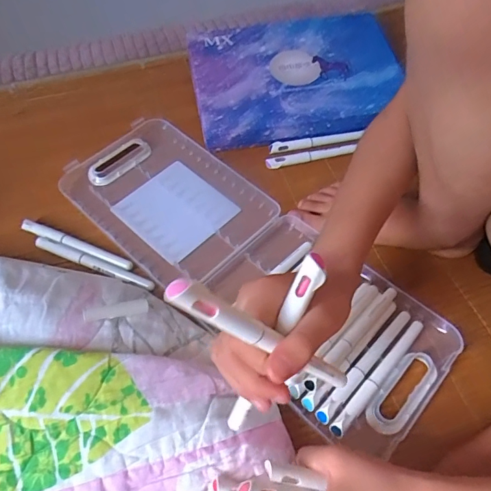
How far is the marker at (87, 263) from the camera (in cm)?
41.4
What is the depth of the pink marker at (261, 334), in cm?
20.8
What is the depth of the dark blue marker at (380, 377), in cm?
35.4
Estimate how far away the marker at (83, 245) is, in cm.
42.4
